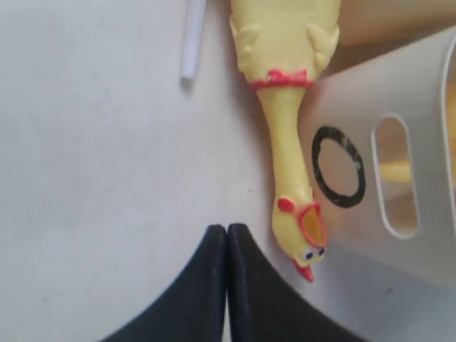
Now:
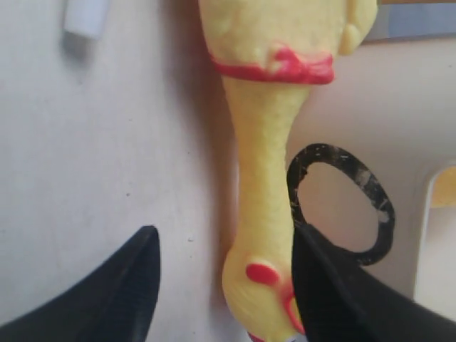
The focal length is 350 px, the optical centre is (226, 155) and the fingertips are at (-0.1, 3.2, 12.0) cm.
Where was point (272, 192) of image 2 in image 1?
[283, 150]
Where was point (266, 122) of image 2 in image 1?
[276, 111]
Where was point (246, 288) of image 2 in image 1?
[280, 218]
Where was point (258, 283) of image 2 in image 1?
[285, 212]
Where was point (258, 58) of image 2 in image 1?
[262, 76]
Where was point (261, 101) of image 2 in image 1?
[269, 98]
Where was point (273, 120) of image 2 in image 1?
[279, 109]
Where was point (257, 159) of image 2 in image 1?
[274, 134]
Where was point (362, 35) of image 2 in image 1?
[328, 57]
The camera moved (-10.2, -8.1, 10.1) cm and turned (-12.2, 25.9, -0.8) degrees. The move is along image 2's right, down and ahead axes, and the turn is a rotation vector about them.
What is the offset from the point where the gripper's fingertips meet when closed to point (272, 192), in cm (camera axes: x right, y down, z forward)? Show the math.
In image 1: (283, 150)
Lens distortion: small
With the camera's turn undone = (283, 150) rotated by (12.2, -25.9, 0.8) degrees = (121, 71)
Shift in x = 121 - 272 = -151 px
Pixels from centre = 121 - 226 = -105 px
Depth = (focal length * move right - pixels from centre * move ahead) / shift = (350 * (-10.2) - (-105) * 10.1) / (-151) = (-3570 - (-1060.5)) / (-151) = -2509.5 / (-151) = 16.6 cm
Right of the camera = (x - centre x) * depth / focal length = (272 - 226) * 16.6 / 350 = 2.2 cm
Down from the camera = (y - centre y) * depth / focal length = (192 - 155) * 16.6 / 350 = 1.8 cm
From the fingertips = (right, down, depth) - fingertips = (2.2, 1.8, 16.6) - (-0.1, 3.2, 12.0) = (2.3, -1.4, 4.6) cm
Between the fingers? no
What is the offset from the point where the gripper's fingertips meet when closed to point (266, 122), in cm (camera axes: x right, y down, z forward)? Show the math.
In image 1: (276, 111)
Lens distortion: small
With the camera's turn undone = (276, 111) rotated by (12.2, -25.9, 0.8) degrees = (113, 27)
Shift in x = 113 - 266 = -153 px
Pixels from centre = 113 - 226 = -113 px
Depth = (focal length * move right - pixels from centre * move ahead) / shift = (350 * (-10.2) - (-113) * 10.1) / (-153) = (-3570 - (-1141.3)) / (-153) = -2428.7 / (-153) = 15.9 cm
Right of the camera = (x - centre x) * depth / focal length = (266 - 226) * 15.9 / 350 = 1.8 cm
Down from the camera = (y - centre y) * depth / focal length = (122 - 155) * 15.9 / 350 = -1.5 cm
From the fingertips = (right, down, depth) - fingertips = (1.8, -1.5, 15.9) - (-0.1, 3.2, 12.0) = (1.9, -4.7, 3.9) cm
Between the fingers? no
